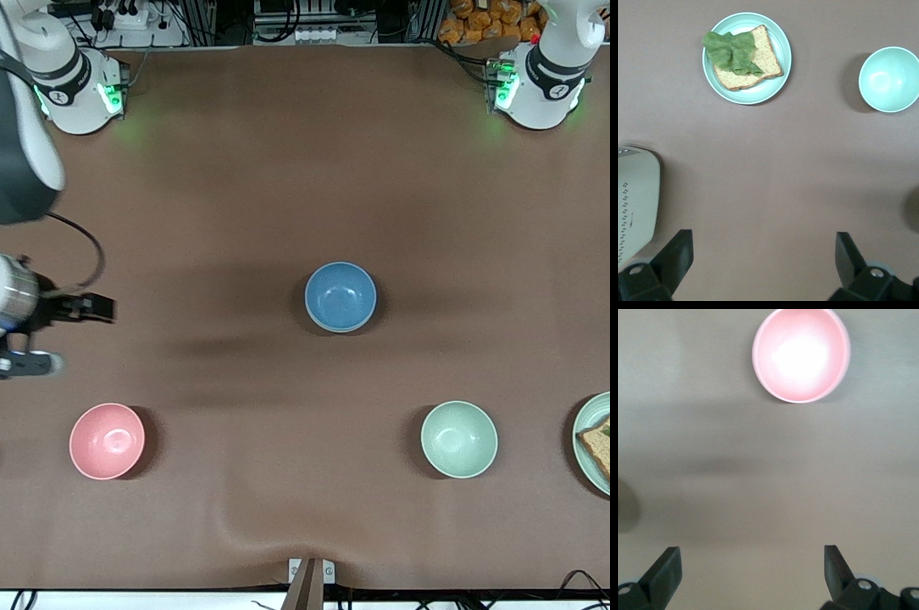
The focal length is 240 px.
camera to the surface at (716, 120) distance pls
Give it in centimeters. The range from the camera to the surface at (716, 120) is 59.1 cm.
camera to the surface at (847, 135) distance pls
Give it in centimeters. The range from the camera to the surface at (847, 135) is 56.8 cm.
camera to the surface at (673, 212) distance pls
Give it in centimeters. The range from the camera to the surface at (673, 212) is 62.7 cm.
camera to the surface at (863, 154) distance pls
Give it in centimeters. The range from the camera to the surface at (863, 154) is 56.9 cm.
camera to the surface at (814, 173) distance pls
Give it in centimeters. The range from the camera to the surface at (814, 173) is 58.5 cm.
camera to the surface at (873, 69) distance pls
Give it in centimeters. The range from the camera to the surface at (873, 69) is 53.1 cm.
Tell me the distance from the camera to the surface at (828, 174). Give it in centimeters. The distance between the lens and the surface at (828, 174) is 58.2 cm.
